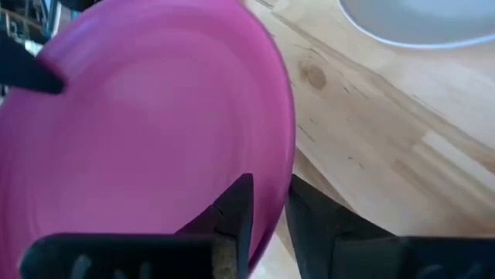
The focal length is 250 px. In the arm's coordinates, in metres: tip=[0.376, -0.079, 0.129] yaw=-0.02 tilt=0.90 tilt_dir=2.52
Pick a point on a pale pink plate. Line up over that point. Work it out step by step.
Pale pink plate: pixel (126, 150)
Spot straight below the gripper: (272, 185)
Offset right in the picture ≈ -0.092 m
Offset up in the picture ≈ 0.019 m
Picture right, in the arm's axes = (cos(yaw), sin(yaw)) = (cos(-0.02), sin(-0.02)) = (1.000, -0.020)
Picture up, in the arm's axes = (-sin(yaw), cos(yaw)) = (0.020, 1.000)
Move = offset right × picture right + offset up × picture up = -0.092 × (1.000, -0.020) + 0.019 × (0.020, 1.000) = (-0.092, 0.021) m
Target = tip + move = (0.376, -0.079) + (-0.092, 0.021) = (0.284, -0.058) m
Length of the move = √((-0.092)² + 0.021²) = 0.094 m
Lined up before the move (within 0.02 m)? 0.094 ≥ 0.02, so no
